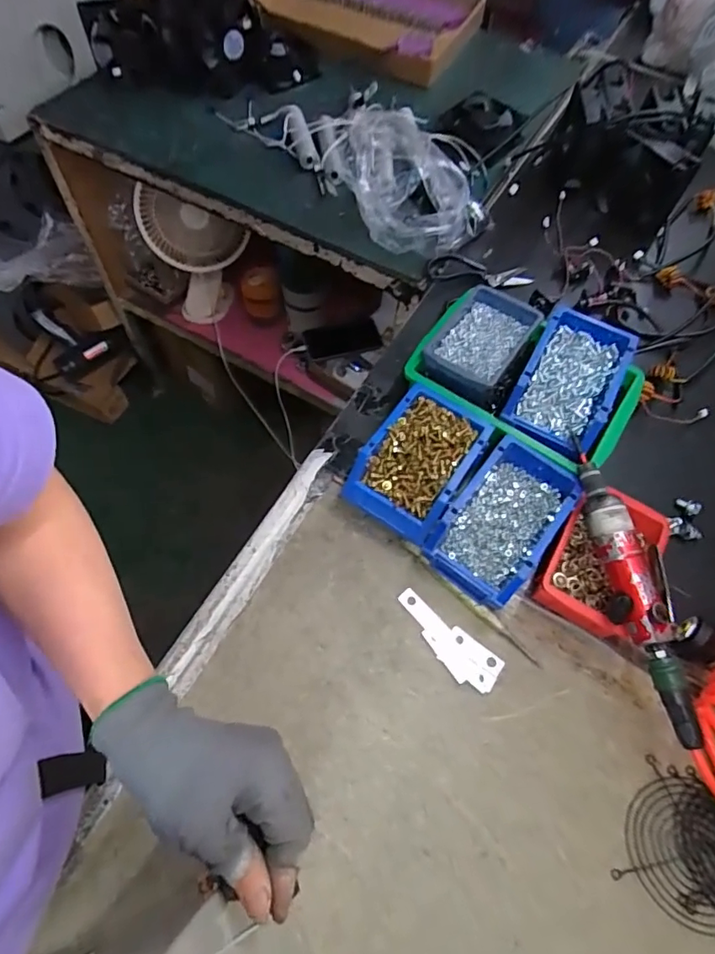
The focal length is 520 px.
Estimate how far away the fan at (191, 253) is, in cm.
113.0
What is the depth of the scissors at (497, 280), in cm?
78.0
